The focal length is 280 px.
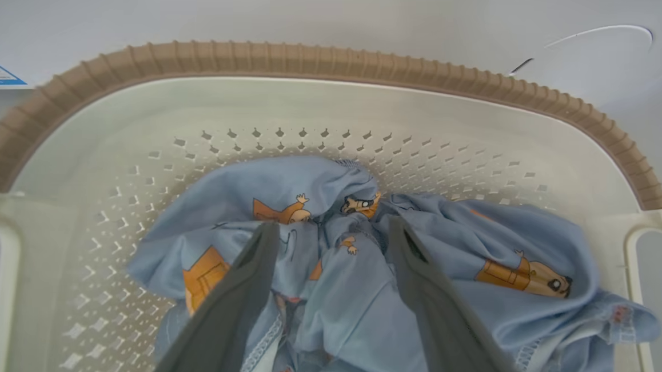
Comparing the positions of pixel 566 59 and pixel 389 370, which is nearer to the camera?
pixel 389 370

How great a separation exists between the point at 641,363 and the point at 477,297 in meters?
0.080

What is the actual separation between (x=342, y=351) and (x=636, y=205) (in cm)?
14.9

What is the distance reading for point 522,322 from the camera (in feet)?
0.421

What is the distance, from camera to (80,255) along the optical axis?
0.108 metres

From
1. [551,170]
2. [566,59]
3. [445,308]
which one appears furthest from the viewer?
[566,59]

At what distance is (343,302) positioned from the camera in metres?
0.132

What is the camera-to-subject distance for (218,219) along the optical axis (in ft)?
0.460

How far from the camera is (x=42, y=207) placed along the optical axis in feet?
0.298

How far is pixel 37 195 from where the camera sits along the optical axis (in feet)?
0.293

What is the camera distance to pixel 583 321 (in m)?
0.120

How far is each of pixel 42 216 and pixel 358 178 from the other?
0.120 metres

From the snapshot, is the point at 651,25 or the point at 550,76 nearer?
the point at 651,25

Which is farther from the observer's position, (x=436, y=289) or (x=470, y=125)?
(x=470, y=125)

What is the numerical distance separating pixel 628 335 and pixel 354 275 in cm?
12.3

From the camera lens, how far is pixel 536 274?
14.1 centimetres

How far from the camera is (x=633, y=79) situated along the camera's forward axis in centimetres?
19.8

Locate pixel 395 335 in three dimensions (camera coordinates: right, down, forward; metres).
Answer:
(0.027, 0.063, 0.121)

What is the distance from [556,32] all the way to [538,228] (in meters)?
0.106

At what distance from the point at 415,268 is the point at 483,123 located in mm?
78

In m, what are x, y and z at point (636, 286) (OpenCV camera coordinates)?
(0.146, 0.048, 0.125)

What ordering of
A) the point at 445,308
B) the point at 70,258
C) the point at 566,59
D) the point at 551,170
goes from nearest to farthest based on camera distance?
the point at 445,308
the point at 70,258
the point at 551,170
the point at 566,59

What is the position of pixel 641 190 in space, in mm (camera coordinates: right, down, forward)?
(139, 2, 116)
